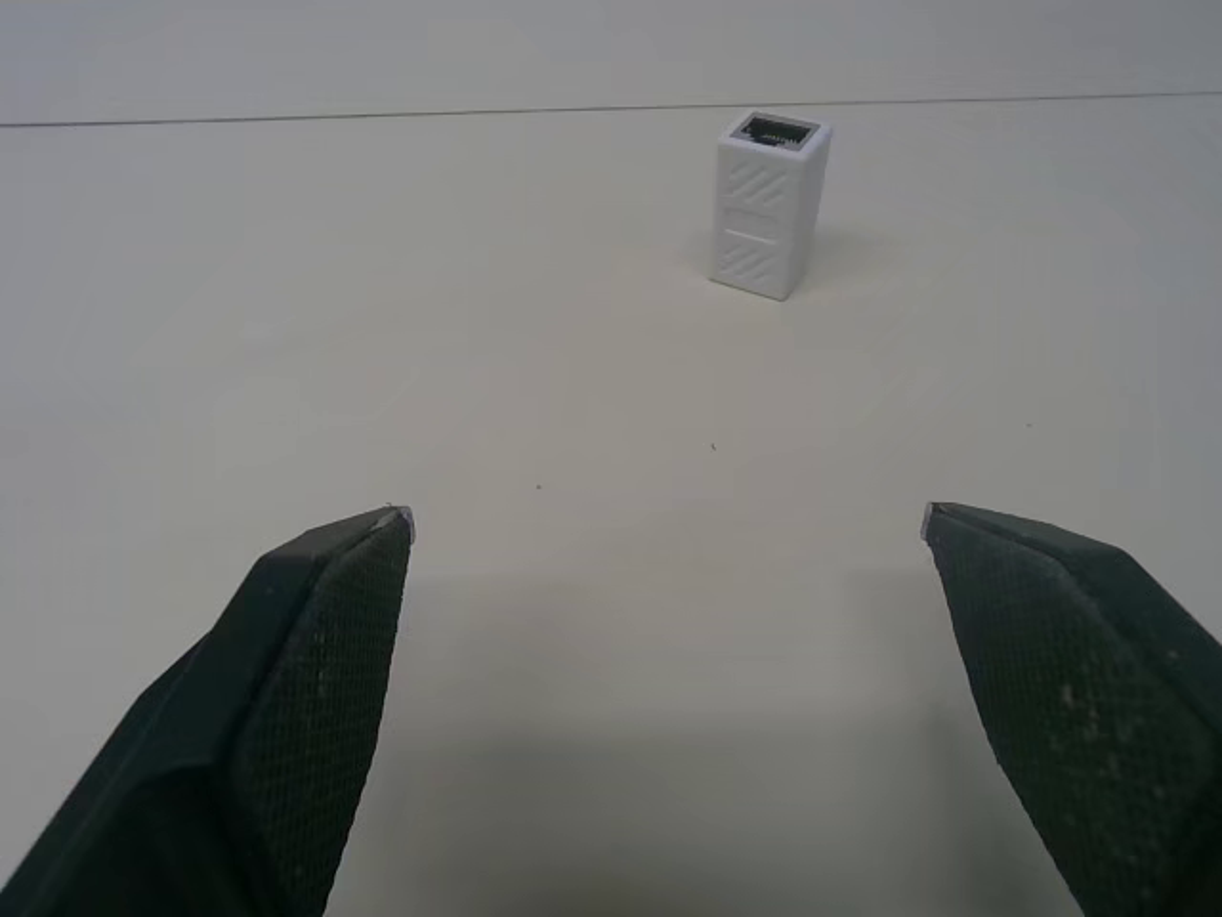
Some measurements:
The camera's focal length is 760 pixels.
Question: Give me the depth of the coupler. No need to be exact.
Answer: 16 centimetres

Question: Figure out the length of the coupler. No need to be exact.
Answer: 4 centimetres

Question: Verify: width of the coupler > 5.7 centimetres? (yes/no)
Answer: no

